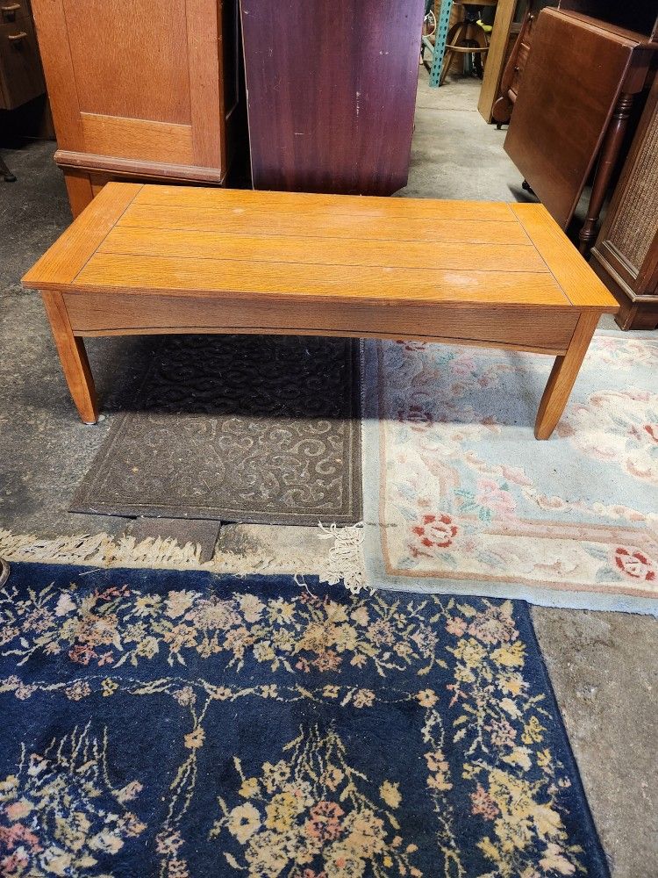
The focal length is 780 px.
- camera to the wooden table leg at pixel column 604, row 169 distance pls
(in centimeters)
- Estimated at 229.4 cm.
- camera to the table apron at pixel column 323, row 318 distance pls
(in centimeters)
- Estimated at 157.1 cm.
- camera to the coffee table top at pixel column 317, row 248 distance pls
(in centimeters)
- Estimated at 167.5 cm.
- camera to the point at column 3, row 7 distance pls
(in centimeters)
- Estimated at 278.4 cm.
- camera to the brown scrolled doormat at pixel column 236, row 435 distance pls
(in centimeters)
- Estimated at 174.8 cm.
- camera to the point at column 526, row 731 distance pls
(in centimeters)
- Estimated at 128.3 cm.
